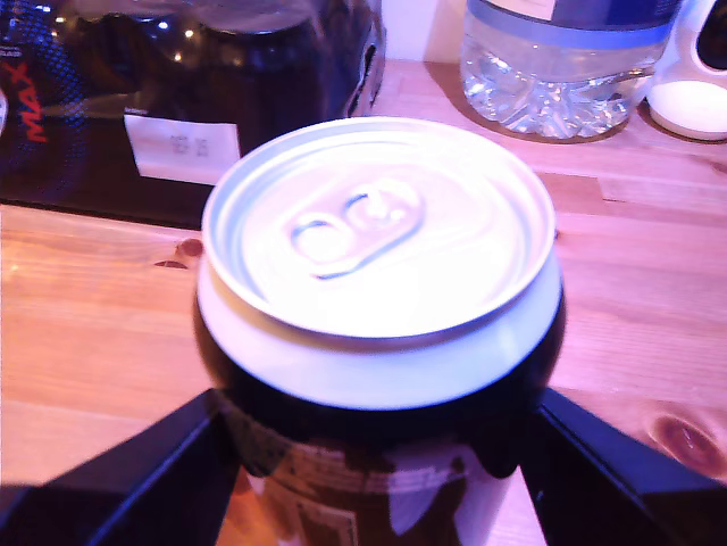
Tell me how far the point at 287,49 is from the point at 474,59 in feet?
0.684

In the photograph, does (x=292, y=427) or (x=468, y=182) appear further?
(x=468, y=182)

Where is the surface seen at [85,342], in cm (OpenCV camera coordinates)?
(-13.8, 3.2, 24.9)

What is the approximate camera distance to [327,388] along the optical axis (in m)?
0.072

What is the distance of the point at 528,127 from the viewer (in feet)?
1.321

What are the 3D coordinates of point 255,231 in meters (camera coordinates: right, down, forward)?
(-0.020, -0.008, 0.089)

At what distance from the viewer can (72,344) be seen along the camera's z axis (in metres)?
0.248

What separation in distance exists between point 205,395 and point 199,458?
0.016m

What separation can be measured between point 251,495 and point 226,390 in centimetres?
13.4

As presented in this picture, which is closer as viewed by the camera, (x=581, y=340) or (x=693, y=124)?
(x=581, y=340)

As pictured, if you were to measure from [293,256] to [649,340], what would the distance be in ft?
0.773

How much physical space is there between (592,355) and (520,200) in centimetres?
18.8

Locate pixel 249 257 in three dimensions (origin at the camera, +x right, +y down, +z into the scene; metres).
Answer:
(-0.020, -0.003, 0.085)

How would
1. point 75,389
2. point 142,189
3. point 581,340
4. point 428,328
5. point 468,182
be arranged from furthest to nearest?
point 142,189 → point 581,340 → point 75,389 → point 468,182 → point 428,328

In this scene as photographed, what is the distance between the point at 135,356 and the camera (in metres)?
0.244

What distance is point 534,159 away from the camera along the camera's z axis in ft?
1.255

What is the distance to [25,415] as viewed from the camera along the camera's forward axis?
220mm

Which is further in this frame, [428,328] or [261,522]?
[261,522]

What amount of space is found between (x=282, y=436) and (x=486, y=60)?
0.375 metres

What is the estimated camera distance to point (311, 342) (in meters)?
0.074

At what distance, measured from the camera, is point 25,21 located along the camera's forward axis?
0.251m

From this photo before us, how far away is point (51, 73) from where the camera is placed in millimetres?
261

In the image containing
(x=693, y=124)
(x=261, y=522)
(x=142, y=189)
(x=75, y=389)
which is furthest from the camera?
(x=693, y=124)
